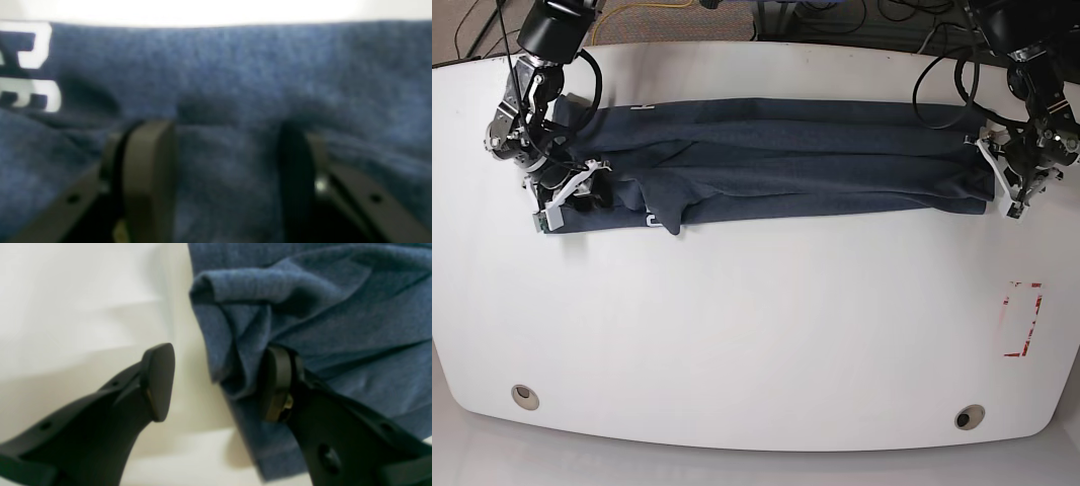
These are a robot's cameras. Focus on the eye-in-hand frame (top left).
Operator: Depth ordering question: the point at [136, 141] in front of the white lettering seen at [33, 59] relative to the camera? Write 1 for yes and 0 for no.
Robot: 1
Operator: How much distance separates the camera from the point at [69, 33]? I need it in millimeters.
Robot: The point at [69, 33] sits about 139 millimeters away.
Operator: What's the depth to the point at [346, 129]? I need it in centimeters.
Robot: Roughly 11.4 centimeters.
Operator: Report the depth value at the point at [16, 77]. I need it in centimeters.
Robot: Approximately 13.8 centimeters.
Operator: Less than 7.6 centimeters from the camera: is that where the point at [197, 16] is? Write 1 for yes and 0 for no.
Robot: 0
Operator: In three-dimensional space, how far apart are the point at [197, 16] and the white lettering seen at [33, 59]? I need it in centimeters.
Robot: Somewhere around 6.3 centimeters.
